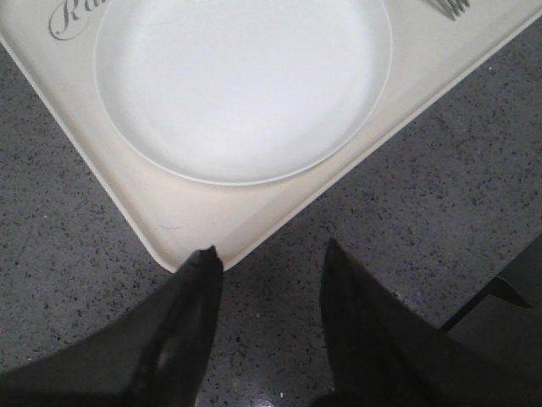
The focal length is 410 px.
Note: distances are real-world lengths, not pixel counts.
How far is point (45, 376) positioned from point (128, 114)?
22.4 centimetres

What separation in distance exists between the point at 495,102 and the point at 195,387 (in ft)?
0.793

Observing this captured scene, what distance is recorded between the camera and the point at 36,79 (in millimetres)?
281

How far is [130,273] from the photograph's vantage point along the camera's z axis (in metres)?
0.242

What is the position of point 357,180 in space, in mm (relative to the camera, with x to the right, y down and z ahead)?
(51, -3, 247)

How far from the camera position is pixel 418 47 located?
0.270 m

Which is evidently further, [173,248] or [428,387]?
[173,248]

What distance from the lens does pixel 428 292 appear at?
0.225 metres

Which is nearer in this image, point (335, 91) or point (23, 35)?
point (335, 91)

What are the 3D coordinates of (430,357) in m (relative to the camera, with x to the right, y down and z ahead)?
(0.026, 0.029, 0.070)

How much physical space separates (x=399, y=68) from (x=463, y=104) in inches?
1.78

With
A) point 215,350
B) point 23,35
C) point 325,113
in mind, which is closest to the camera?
point 215,350

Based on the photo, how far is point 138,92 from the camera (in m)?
0.275

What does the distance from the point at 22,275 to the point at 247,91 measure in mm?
175

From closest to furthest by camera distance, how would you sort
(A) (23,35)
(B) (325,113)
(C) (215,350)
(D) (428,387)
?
(D) (428,387), (C) (215,350), (B) (325,113), (A) (23,35)

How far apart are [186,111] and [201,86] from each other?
20mm

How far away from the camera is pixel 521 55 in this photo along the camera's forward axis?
264 millimetres

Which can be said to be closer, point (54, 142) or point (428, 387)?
point (428, 387)

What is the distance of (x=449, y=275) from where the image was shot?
0.227 meters

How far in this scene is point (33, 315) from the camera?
0.783ft

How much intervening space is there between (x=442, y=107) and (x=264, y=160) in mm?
114

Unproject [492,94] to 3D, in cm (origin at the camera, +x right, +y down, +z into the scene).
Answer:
(13.6, -5.5, 25.7)

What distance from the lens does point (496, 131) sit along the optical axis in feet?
0.820
